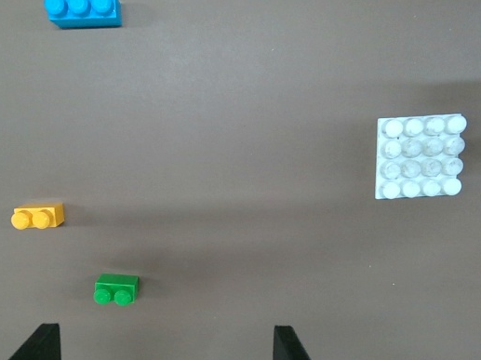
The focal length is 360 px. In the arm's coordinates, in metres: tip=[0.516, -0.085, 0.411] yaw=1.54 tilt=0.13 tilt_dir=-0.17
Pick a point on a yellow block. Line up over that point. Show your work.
Yellow block: at (41, 216)
Going straight down, the gripper lands at: (189, 178)
Offset right in the picture ~ -0.221 m
Offset up in the picture ~ -0.045 m
Picture right, in the arm's axes = (cos(yaw), sin(yaw)) = (cos(1.54), sin(1.54)) = (0.031, 1.000)
Picture up, in the arm's axes = (-sin(yaw), cos(yaw)) = (-1.000, 0.031)
Move = offset right * picture right + offset up * picture up = -0.221 * (0.031, 1.000) + (-0.045) * (-1.000, 0.031) = (0.038, -0.222) m
Goal = tip + move = (0.516, -0.085) + (0.038, -0.222) = (0.554, -0.307) m
Distance to move = sqrt(0.038**2 + (-0.222)**2) = 0.225 m
Lined up before moving (within 0.02 m)? 0.225 >= 0.02, so no
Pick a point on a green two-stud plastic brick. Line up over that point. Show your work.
Green two-stud plastic brick: at (119, 289)
Going straight down, the gripper lands at: (189, 178)
Offset right in the picture ~ -0.112 m
Offset up in the picture ~ -0.168 m
Picture right, in the arm's axes = (cos(yaw), sin(yaw)) = (cos(1.54), sin(1.54)) = (0.031, 1.000)
Picture up, in the arm's axes = (-sin(yaw), cos(yaw)) = (-1.000, 0.031)
Move = offset right * picture right + offset up * picture up = -0.112 * (0.031, 1.000) + (-0.168) * (-1.000, 0.031) = (0.165, -0.117) m
Goal = tip + move = (0.516, -0.085) + (0.165, -0.117) = (0.681, -0.202) m
Distance to move = sqrt(0.165**2 + (-0.117)**2) = 0.202 m
Lined up before moving (within 0.02 m)? 0.202 >= 0.02, so no
